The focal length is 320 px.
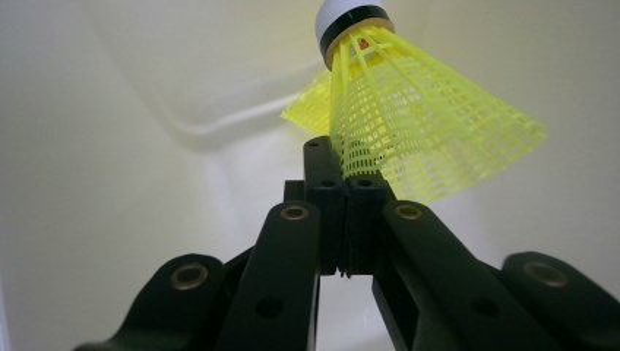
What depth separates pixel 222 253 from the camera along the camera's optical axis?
20.7 cm

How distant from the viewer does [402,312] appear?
0.229 feet

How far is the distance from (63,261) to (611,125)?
0.400m

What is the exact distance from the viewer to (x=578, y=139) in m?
0.229

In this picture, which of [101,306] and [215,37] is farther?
[101,306]

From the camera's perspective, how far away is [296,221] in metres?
0.076

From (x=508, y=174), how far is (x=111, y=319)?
28.7cm

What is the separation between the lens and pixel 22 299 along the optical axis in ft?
0.676

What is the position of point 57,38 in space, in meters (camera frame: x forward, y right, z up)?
(0.192, -0.154, 0.083)

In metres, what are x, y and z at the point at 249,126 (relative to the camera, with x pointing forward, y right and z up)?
(0.225, -0.042, 0.034)

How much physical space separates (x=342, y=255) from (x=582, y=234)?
0.219 meters

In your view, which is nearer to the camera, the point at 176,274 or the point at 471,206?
the point at 176,274

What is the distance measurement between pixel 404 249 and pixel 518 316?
0.022 metres

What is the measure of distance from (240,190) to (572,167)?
237 mm

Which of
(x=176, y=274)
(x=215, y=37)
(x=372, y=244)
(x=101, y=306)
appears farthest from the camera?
(x=101, y=306)

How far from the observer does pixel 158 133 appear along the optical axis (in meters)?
0.222

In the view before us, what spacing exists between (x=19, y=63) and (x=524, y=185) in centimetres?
35.8

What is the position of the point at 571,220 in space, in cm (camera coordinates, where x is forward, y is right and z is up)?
(21.8, 18.2, -3.1)

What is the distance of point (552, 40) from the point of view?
0.246 meters

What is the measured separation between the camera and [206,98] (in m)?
0.217

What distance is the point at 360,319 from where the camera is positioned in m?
0.199

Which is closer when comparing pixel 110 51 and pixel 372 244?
pixel 372 244

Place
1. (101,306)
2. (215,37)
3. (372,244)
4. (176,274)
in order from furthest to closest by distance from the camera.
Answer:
(101,306) > (215,37) > (372,244) > (176,274)
